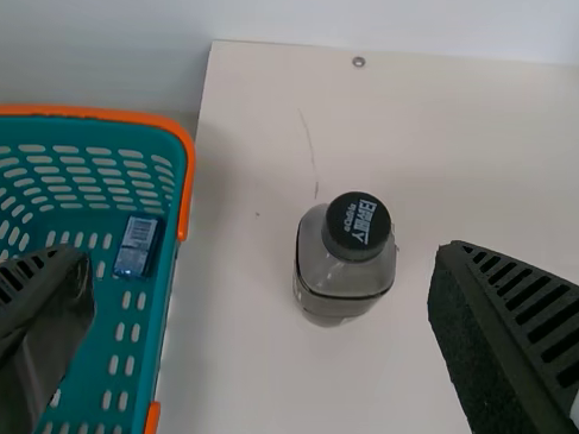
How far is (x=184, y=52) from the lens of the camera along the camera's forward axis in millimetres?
555

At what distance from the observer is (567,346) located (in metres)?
0.077

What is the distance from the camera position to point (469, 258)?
0.104 m

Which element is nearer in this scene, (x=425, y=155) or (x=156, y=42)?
(x=425, y=155)

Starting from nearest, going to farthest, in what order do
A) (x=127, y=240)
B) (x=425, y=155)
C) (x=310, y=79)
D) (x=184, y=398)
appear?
(x=184, y=398) < (x=425, y=155) < (x=310, y=79) < (x=127, y=240)

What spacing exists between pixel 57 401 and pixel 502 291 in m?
0.539

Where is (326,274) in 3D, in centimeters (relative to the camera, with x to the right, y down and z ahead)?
(2.3, 3.5, 28.4)

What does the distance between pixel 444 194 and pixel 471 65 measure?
0.179 metres

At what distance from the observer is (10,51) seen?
563mm

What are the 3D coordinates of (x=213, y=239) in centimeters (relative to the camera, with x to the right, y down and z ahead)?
(-7.1, 2.1, 43.8)

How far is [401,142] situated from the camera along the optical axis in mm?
490

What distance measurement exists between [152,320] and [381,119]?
31.3 cm

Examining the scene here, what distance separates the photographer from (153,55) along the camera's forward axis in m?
0.561

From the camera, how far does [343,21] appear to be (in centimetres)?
50.4

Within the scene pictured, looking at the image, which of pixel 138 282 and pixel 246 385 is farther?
pixel 138 282

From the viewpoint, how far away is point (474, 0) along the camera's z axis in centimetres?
47.2

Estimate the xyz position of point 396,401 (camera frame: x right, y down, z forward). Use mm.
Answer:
(89, 154, 385)

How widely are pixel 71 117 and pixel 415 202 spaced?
343 millimetres

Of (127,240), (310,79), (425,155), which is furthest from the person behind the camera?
(127,240)

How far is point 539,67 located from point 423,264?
0.982 ft

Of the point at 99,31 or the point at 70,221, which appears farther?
the point at 70,221

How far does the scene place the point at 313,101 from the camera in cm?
50.6

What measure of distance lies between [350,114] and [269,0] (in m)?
0.146
